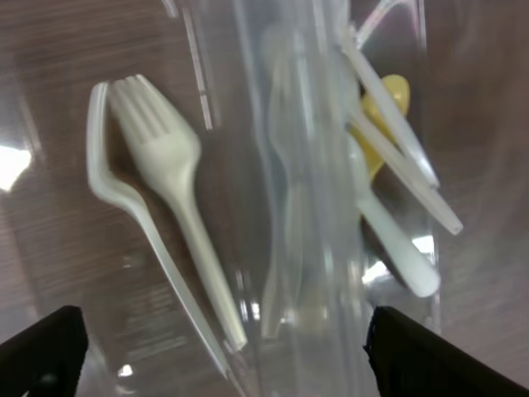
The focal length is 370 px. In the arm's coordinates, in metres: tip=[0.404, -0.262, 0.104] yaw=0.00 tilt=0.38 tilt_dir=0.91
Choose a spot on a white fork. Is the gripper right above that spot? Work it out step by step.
White fork: at (161, 138)
Where the gripper would land: (182, 225)
Gap right in the picture ≈ -0.011 m
Gap up in the picture ≈ 0.046 m
Picture right, in the arm's axes = (cos(yaw), sin(yaw)) = (cos(0.00), sin(0.00)) = (1.000, 0.000)
Picture up, in the arm's axes = (-sin(yaw), cos(yaw)) = (0.000, 1.000)
Move = gap right * picture right + gap up * picture up = -0.011 * (1.000, 0.000) + 0.046 * (0.000, 1.000) = (-0.011, 0.046) m
Target = tip + move = (0.404, -0.262) + (-0.011, 0.046) = (0.393, -0.216) m
Length of the move = sqrt((-0.011)^2 + 0.046^2) = 0.047 m
Lined up (within 0.02 m)? 0.047 >= 0.02, so no
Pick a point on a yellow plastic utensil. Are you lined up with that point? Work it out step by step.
Yellow plastic utensil: at (395, 82)
Where the gripper would land: (182, 225)
Gap right in the picture ≈ 0.117 m
Gap up in the picture ≈ 0.079 m
Picture right, in the arm's axes = (cos(yaw), sin(yaw)) = (cos(0.00), sin(0.00)) = (1.000, 0.000)
Picture up, in the arm's axes = (-sin(yaw), cos(yaw)) = (0.000, 1.000)
Move = gap right * picture right + gap up * picture up = 0.117 * (1.000, 0.000) + 0.079 * (0.000, 1.000) = (0.117, 0.079) m
Target = tip + move = (0.404, -0.262) + (0.117, 0.079) = (0.521, -0.183) m
Length of the move = sqrt(0.117^2 + 0.079^2) = 0.141 m
Lined up (within 0.02 m)? 0.141 >= 0.02, so no
